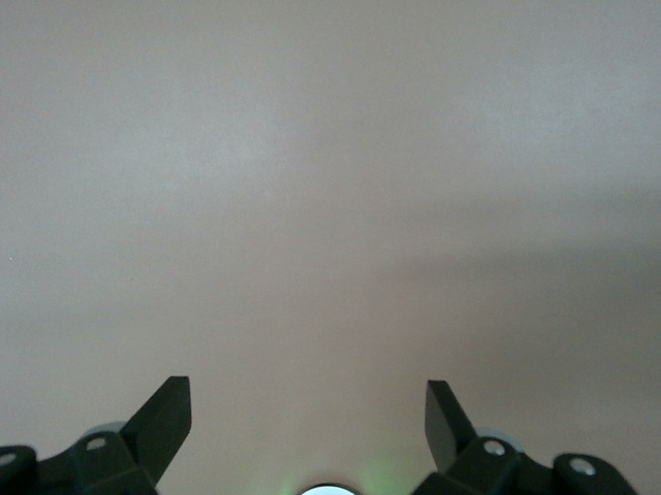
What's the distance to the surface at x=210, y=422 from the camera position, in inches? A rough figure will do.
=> approx. 27 inches
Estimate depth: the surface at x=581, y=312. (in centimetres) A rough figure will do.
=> approx. 63 centimetres
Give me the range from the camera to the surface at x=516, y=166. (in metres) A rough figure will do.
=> approx. 0.60 metres
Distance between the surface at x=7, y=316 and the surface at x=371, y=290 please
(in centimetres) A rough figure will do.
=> approx. 60 centimetres
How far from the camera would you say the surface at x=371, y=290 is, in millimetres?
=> approx. 634 millimetres
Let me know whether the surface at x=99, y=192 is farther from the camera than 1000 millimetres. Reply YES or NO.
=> NO
